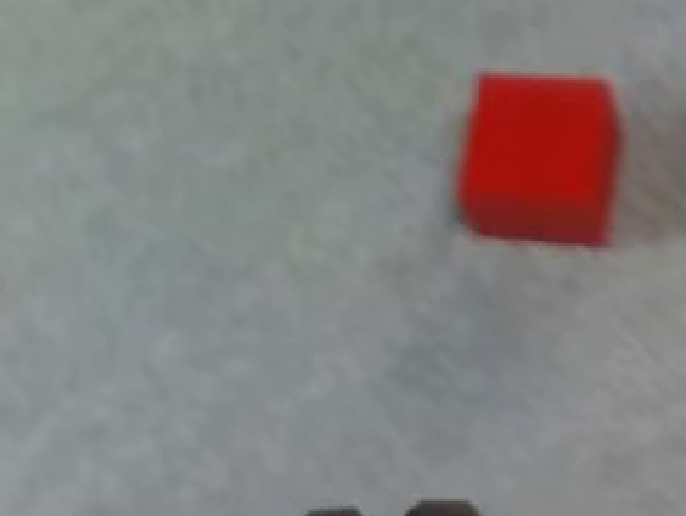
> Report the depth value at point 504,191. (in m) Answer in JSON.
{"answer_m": 0.424}
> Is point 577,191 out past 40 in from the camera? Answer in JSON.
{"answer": false}
